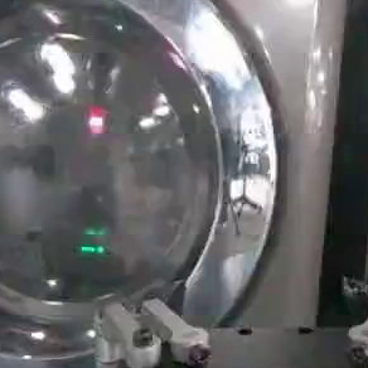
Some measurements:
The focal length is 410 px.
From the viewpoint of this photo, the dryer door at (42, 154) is 60.1 cm away.
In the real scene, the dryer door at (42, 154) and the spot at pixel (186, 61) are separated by 24.1 cm, point to point.
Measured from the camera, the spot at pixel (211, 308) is 52.6 cm away.
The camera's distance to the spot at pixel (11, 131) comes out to 60.1 cm.
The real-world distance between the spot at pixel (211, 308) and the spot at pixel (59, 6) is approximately 42.1 cm.
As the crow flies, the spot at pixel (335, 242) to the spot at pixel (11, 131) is 48.8 cm.
